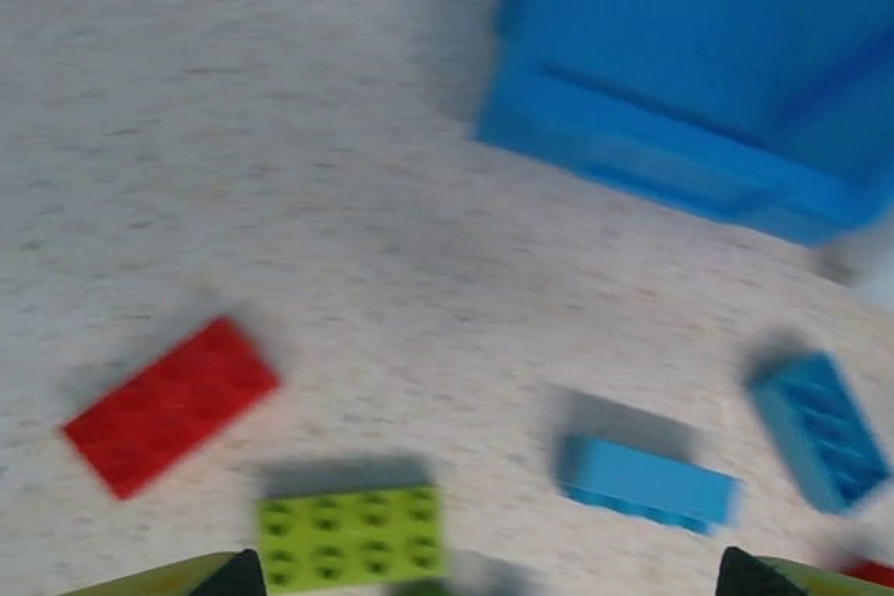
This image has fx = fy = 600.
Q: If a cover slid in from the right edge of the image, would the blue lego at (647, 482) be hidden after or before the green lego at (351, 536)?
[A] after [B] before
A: [B]
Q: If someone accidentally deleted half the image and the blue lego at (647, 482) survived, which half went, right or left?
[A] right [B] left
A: [B]
